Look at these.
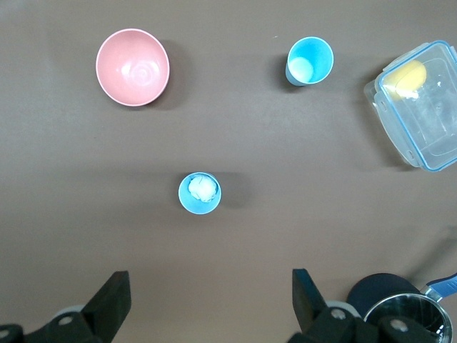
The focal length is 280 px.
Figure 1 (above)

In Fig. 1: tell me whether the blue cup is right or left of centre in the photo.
right

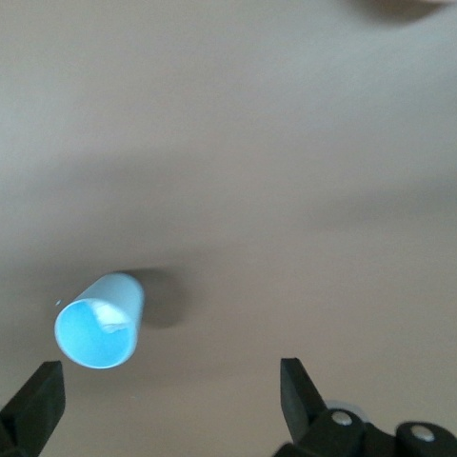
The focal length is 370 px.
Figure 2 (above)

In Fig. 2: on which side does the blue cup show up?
left

